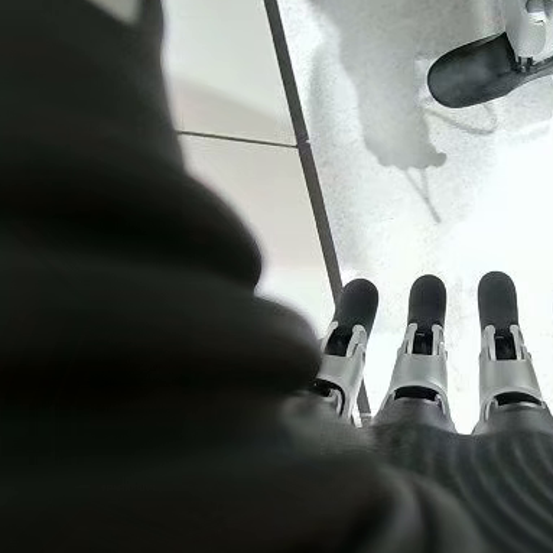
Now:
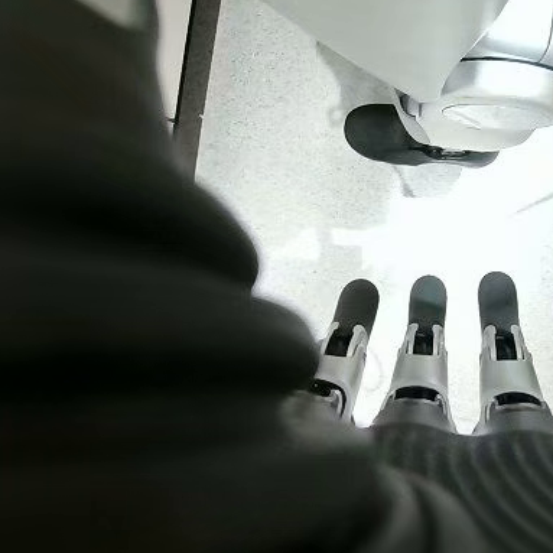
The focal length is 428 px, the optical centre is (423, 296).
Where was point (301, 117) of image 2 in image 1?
[389, 100]
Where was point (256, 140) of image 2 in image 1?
[360, 139]
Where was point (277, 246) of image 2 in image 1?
[410, 225]
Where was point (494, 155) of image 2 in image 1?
out of view
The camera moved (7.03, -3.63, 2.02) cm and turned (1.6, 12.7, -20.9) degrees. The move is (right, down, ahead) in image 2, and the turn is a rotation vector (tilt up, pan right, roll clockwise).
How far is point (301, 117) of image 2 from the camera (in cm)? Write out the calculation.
Same point in image 1: (389, 100)
Lens distortion: small
Corrected for the turn = (389, 100) rotated by (-1.6, -12.7, 20.9) degrees = (366, 93)
Parallax in x = 366 - 301 = 65 px
Pixels from centre = 366 - 423 = -57 px
Depth = (focal length × move right - pixels from centre × move ahead) / parallax = (428 × 7.03 - (-57) × 2.02) / 65 = (3008.84 - (-115.14)) / 65 = 3123.98 / 65 = 48.1 cm
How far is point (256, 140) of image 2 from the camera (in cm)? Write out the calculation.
Same point in image 1: (360, 139)
Lens distortion: small
Corrected for the turn = (360, 139) rotated by (-1.6, -12.7, 20.9) degrees = (323, 116)
Parallax in x = 323 - 256 = 67 px
Pixels from centre = 323 - 423 = -100 px
Depth = (focal length × move right - pixels from centre × move ahead) / parallax = (428 × 7.03 - (-100) × 2.02) / 67 = (3008.84 - (-202)) / 67 = 3210.84 / 67 = 47.9 cm
